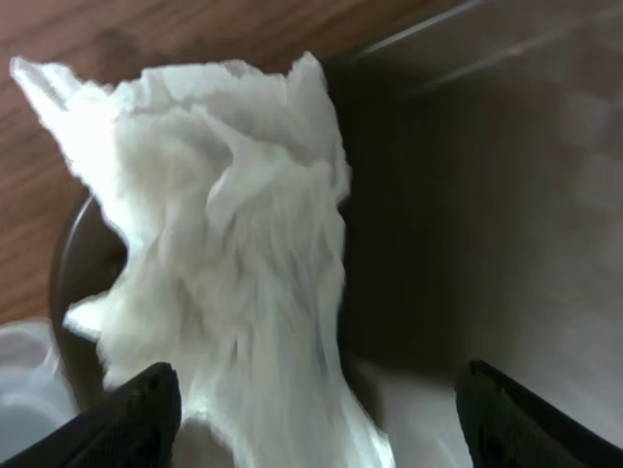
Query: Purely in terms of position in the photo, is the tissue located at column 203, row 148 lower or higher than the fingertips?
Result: The tissue located at column 203, row 148 is higher in the photo.
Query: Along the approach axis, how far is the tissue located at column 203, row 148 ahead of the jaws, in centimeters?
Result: Something like 3.0 cm.
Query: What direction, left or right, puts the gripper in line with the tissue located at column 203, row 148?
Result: left
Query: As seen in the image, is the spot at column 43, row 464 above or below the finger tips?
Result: The spot at column 43, row 464 appears below the finger tips in the image.
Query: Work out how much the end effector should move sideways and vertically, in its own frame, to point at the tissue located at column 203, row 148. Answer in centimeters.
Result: The gripper should go 2.6 cm to the left and 4.6 cm up.
